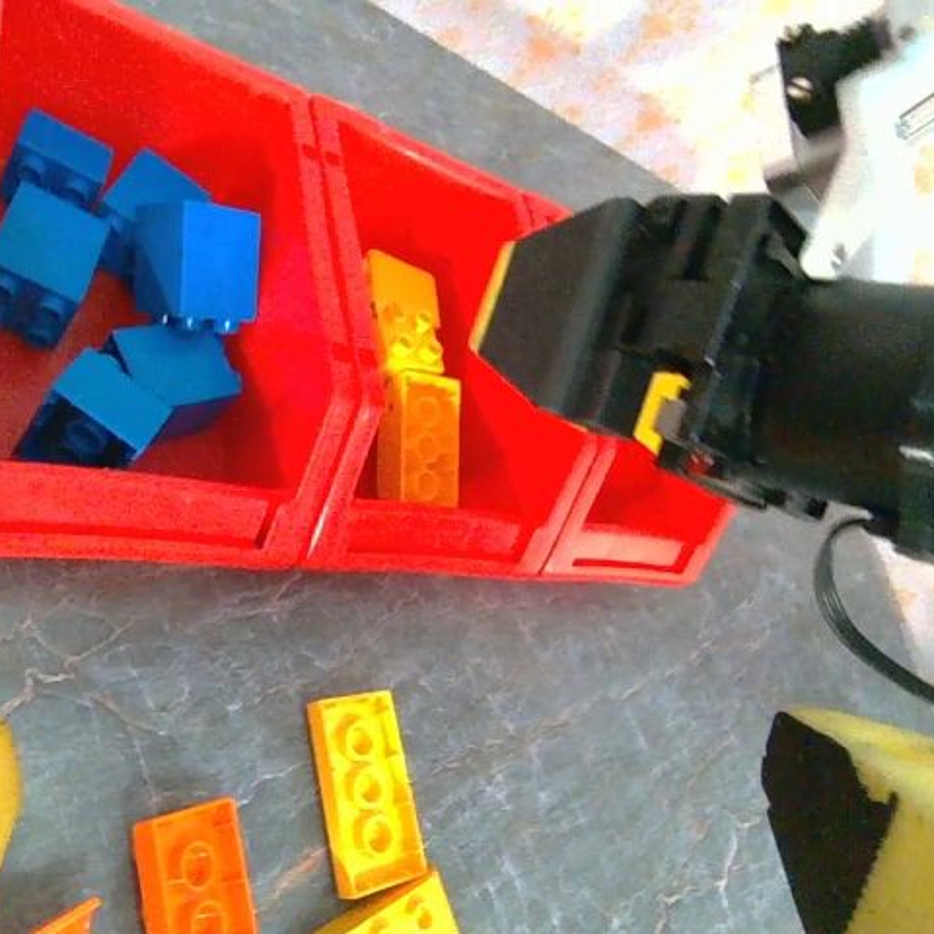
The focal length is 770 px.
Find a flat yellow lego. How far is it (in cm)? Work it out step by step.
Position in the image: (370, 789)
Opposite edges: (346, 698), (385, 890)
Size in the image = √((385 - 346)² + (890 - 698)²) = 196 px
Physical size ≈ 6.4 cm
Distance from the camera = focal length · physical size / size in the image = 770 · 6.4 / 196 = 25.1 cm
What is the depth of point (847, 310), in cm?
18.0
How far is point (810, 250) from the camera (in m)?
0.19
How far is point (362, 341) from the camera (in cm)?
25.6
